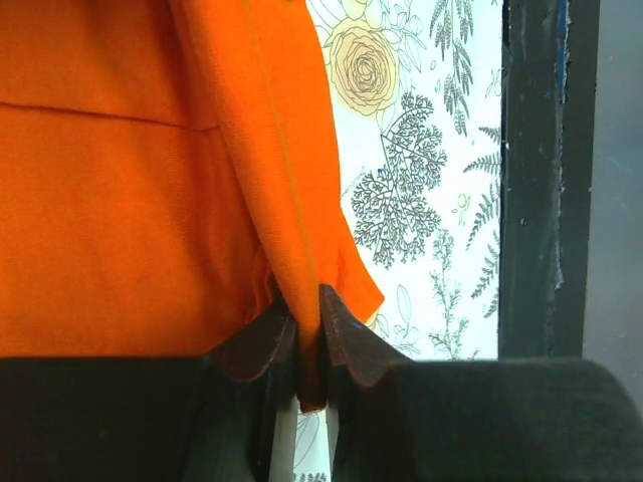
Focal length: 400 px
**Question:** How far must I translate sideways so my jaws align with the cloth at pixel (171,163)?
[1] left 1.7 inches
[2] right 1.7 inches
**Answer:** 1

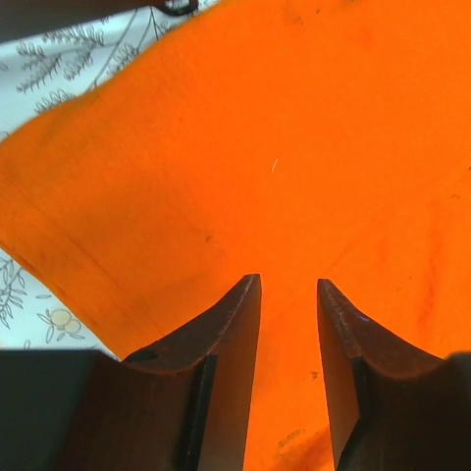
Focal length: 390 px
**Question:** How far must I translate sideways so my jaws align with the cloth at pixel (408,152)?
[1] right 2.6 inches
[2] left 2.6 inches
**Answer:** 1

